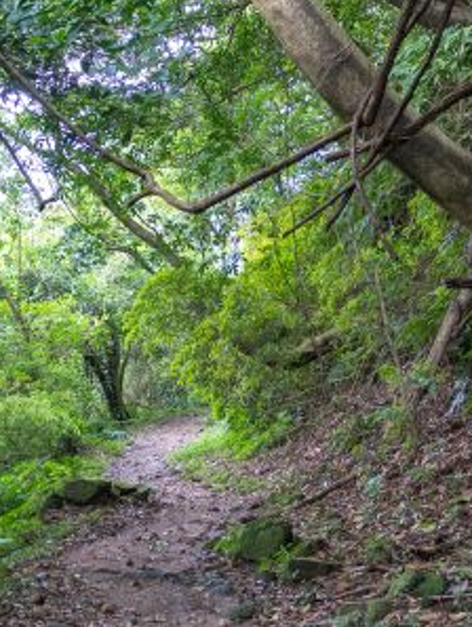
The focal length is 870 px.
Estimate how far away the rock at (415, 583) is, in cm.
532.0
